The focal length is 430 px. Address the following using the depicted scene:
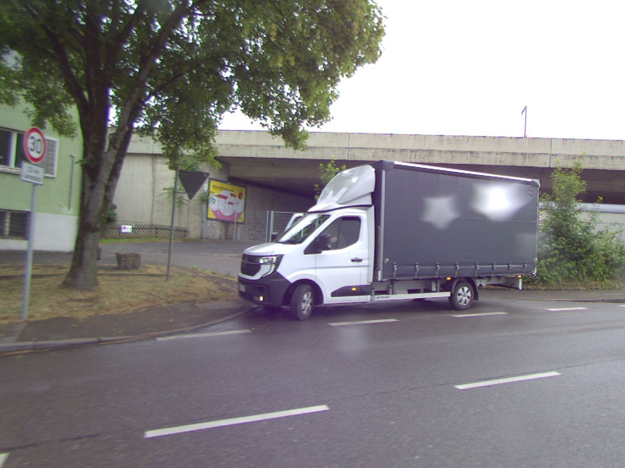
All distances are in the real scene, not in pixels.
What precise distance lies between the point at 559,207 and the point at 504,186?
701 centimetres

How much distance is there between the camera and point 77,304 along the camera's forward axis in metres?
8.90

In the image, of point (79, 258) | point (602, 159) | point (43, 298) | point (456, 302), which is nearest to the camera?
point (43, 298)

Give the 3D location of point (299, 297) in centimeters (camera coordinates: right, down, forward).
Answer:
(-24, 118, 846)

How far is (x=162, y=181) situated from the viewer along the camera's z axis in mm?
31766

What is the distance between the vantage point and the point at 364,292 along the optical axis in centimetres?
917

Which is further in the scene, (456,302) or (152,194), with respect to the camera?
(152,194)

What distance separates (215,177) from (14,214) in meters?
16.7

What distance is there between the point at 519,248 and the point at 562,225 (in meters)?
6.06

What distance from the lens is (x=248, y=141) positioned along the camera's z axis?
98.2 feet

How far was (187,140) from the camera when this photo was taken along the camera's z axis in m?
15.3

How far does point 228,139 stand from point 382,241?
2309 centimetres

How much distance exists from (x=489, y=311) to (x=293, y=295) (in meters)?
4.43

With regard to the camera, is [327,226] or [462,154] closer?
[327,226]

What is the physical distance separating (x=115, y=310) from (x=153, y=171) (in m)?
25.0

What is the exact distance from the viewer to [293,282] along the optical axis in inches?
352

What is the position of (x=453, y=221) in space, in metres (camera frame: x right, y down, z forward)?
(3.34, -0.29, 9.95)

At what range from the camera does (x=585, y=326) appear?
7680 millimetres

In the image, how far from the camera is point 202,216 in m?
31.2

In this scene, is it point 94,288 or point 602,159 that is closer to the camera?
point 94,288

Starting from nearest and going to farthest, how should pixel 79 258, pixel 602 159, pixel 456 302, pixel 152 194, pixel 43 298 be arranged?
pixel 43 298 → pixel 79 258 → pixel 456 302 → pixel 602 159 → pixel 152 194

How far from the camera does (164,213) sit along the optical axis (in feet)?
104

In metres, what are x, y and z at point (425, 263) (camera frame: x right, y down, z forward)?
(2.57, 0.65, 9.63)
